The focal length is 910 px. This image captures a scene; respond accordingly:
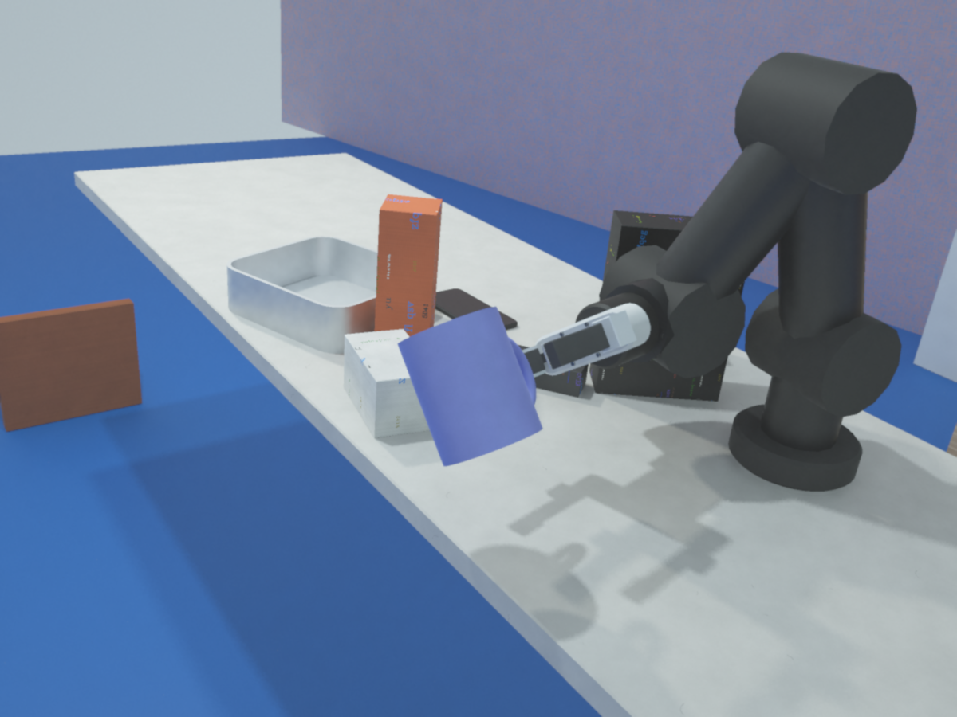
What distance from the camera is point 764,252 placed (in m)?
0.901

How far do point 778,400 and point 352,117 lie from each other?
16.406ft

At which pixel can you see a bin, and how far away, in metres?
(313, 278), 1.422 metres

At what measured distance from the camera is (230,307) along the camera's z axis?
1283 millimetres

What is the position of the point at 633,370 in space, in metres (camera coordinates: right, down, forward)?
(0.194, 0.015, 1.140)

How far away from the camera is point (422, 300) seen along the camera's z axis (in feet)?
3.729

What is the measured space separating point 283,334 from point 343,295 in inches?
6.47

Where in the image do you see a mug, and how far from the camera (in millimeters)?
(472, 385), 731 millimeters

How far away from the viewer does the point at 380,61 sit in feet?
17.457

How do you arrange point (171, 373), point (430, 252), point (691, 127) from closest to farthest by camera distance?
point (430, 252) → point (171, 373) → point (691, 127)

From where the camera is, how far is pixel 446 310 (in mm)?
1338

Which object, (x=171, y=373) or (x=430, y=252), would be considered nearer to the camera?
(x=430, y=252)

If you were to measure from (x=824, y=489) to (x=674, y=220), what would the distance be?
0.356 m

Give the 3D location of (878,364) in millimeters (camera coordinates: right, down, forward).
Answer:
(415, 6, 946)

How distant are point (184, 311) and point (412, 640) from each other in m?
1.793

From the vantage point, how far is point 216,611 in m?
1.865

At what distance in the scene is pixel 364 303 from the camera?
1.192m

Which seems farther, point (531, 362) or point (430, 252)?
point (430, 252)

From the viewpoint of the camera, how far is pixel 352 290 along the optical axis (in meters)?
1.391
